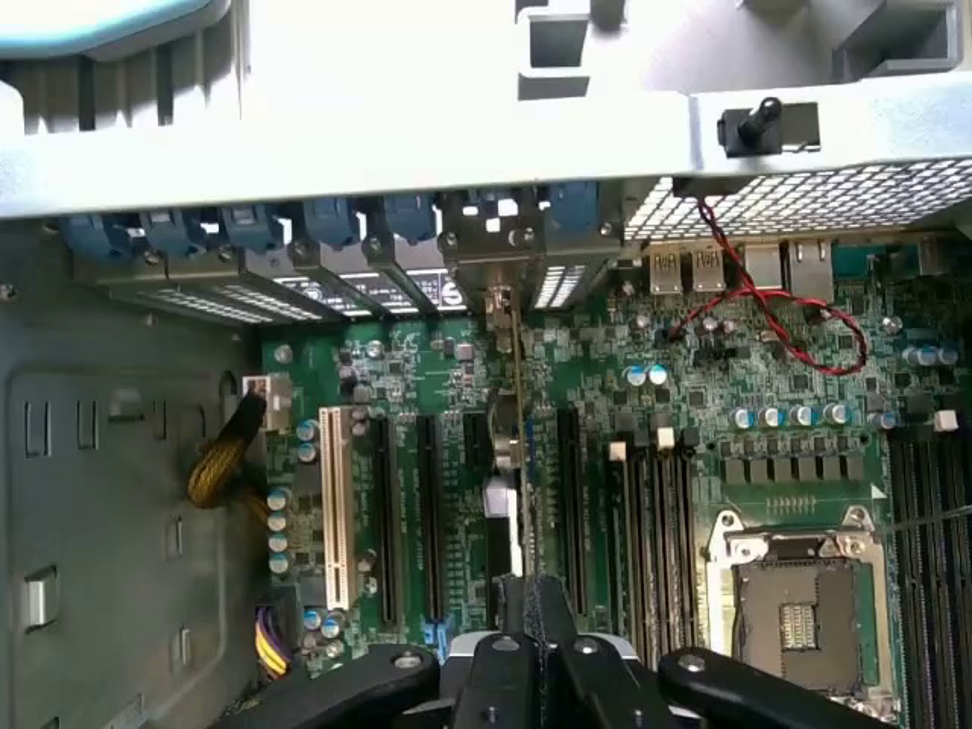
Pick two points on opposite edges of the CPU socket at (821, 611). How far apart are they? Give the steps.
Actual size: about 7.8 cm
Opposite edges: (709, 616), (888, 609)
Size in pixels = sqrt((888 - 709)^2 + (616 - 609)^2) = 179 px
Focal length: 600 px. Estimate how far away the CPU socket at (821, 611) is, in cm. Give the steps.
Depth = focal length * actual size / size in pixels = 600 * 7.8 / 179 = 26.1 cm
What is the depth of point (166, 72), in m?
0.296
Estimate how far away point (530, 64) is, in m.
0.262
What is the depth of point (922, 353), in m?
0.255
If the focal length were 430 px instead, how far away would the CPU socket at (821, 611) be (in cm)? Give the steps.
Depth = focal length * actual size / size in pixels = 430 * 7.8 / 179 = 18.7 cm
